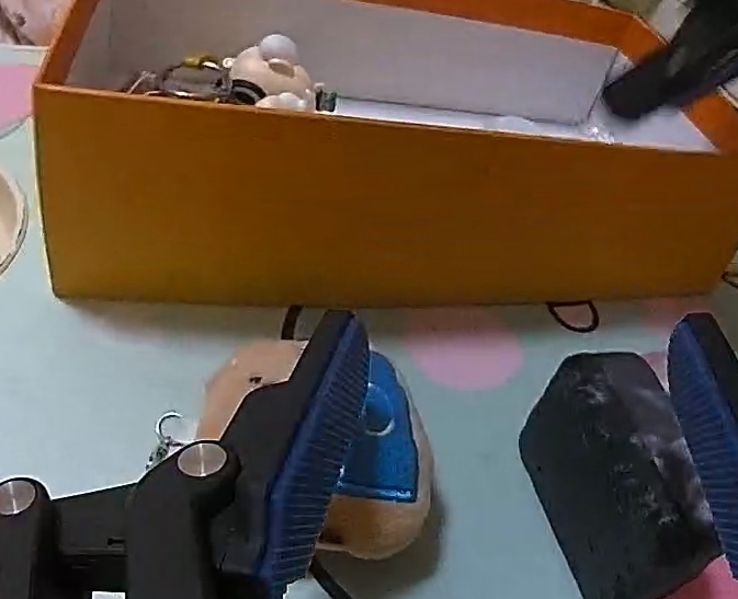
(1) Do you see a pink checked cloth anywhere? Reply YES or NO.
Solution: NO
